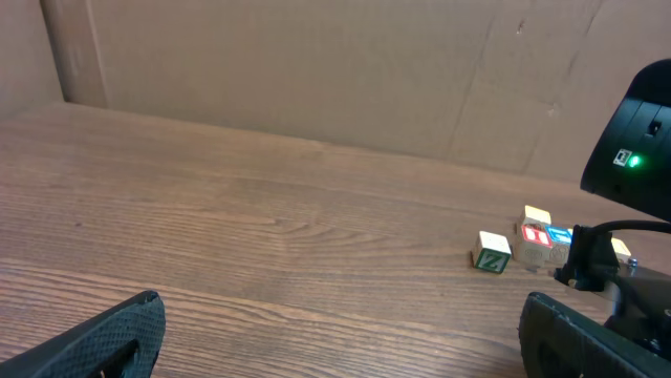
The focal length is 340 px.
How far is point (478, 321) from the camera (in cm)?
31.2
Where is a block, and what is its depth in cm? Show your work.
Location: (490, 251)
Edge pixels: (487, 270), (496, 235)
Size in pixels = √((496 - 487)² + (270 - 235)²) = 36 px
Real size ≈ 4.0 cm
Depth = focal length × real size / size in pixels = 340 × 4.0 / 36 = 37.8 cm
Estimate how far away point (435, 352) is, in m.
0.279
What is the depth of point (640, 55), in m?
0.508
